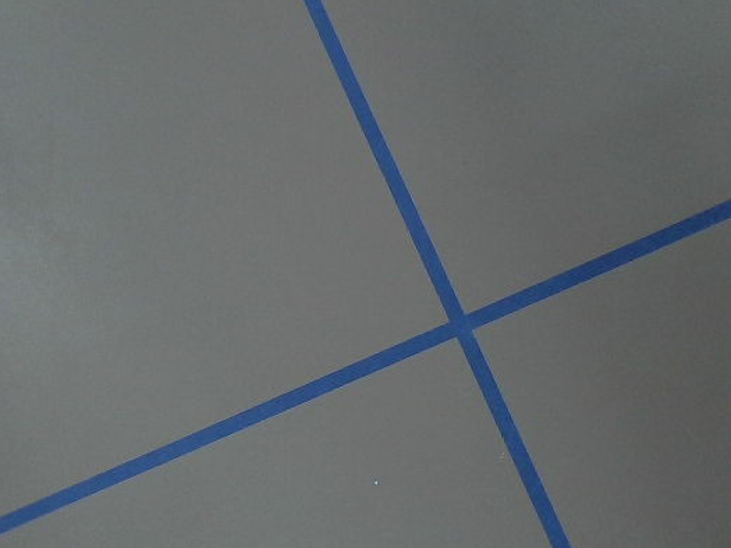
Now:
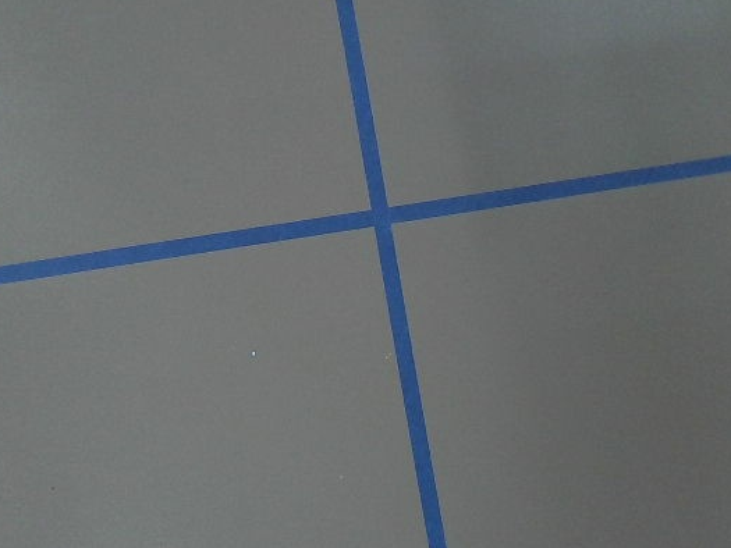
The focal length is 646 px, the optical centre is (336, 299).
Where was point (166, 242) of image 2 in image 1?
[272, 400]
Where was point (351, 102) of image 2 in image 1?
[404, 227]
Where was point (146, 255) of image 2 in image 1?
[258, 415]
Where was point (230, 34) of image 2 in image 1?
[279, 196]
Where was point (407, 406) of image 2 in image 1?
[532, 499]
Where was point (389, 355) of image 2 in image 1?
[502, 454]
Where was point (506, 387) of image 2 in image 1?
[625, 459]
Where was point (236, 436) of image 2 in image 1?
out of view
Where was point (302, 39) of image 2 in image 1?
[345, 182]
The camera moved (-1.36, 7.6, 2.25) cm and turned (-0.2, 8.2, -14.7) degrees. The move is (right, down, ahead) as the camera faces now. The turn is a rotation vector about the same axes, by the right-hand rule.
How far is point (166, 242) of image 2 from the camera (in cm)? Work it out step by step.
Same point in image 1: (272, 400)
Lens distortion: small
With the camera's turn undone = (272, 400) rotated by (0.2, -8.2, 14.7) degrees = (153, 368)
Parallax in y = 368 − 242 = 126 px
Pixels from centre = 368 − 299 = 69 px
Depth = (focal length × move down − pixels from centre × move ahead) ÷ parallax = (646 × 7.6 − 69 × 2.25) ÷ 126 = (4909.6 − 155.25) ÷ 126 = 4754.35 ÷ 126 = 37.7 cm
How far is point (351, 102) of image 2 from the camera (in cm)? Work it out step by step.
Same point in image 1: (404, 227)
Lens distortion: small
With the camera's turn undone = (404, 227) rotated by (0.2, -8.2, 14.7) degrees = (329, 233)
Parallax in y = 233 − 102 = 131 px
Pixels from centre = 233 − 299 = -66 px
Depth = (focal length × move down − pixels from centre × move ahead) ÷ parallax = (646 × 7.6 − (-66) × 2.25) ÷ 131 = (4909.6 − (-148.5)) ÷ 131 = 5058.1 ÷ 131 = 38.6 cm
